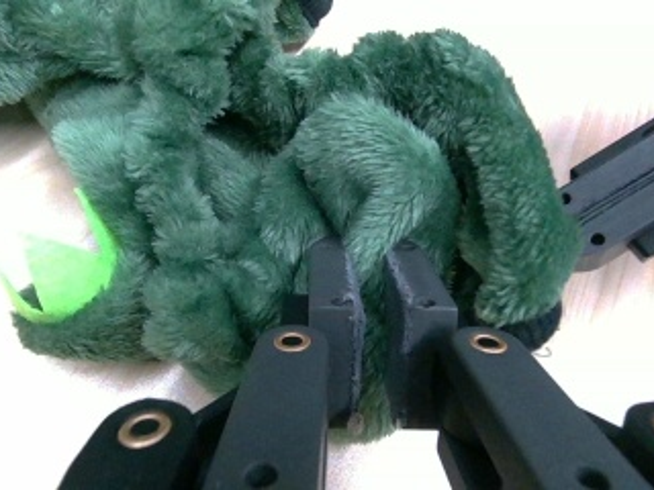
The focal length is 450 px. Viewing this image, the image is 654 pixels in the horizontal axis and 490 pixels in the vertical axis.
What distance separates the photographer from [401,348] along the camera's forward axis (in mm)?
75

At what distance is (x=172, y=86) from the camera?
0.336 ft

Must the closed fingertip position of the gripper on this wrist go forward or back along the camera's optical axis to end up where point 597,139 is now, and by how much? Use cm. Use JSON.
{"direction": "forward", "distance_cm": 7.3}

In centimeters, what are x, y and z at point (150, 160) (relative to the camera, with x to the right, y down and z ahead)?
(-3.6, -1.7, 9.0)

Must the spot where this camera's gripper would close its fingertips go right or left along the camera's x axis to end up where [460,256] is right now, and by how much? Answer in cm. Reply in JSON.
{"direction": "right", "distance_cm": 2.0}

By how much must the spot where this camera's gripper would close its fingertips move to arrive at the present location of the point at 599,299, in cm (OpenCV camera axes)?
(8.2, 1.0, 3.3)

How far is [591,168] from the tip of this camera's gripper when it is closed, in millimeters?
69

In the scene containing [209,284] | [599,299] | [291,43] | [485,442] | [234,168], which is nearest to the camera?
[485,442]

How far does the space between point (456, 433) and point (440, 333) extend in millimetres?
15

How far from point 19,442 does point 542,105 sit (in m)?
0.216

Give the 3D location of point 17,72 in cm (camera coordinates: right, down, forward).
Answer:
(-7.3, -4.1, 10.3)

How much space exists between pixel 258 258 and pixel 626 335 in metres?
0.124

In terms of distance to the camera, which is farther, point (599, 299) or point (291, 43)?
point (291, 43)

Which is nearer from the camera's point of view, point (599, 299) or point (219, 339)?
point (219, 339)

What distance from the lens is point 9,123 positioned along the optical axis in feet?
0.460

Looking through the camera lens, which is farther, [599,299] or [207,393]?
[599,299]

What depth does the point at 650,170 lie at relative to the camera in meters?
0.105

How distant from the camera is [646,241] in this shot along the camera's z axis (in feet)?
0.354

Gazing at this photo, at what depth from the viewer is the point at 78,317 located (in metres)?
0.081

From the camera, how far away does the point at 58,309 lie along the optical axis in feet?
0.266

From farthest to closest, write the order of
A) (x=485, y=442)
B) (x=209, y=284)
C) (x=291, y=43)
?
1. (x=291, y=43)
2. (x=209, y=284)
3. (x=485, y=442)

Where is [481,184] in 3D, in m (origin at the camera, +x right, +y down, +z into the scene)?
(0.030, -0.012, 0.087)

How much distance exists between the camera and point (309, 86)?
102 mm

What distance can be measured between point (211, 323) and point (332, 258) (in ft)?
0.084

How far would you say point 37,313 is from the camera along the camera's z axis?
85 mm

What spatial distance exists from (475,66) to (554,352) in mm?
91

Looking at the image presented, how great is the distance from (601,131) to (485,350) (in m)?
0.169
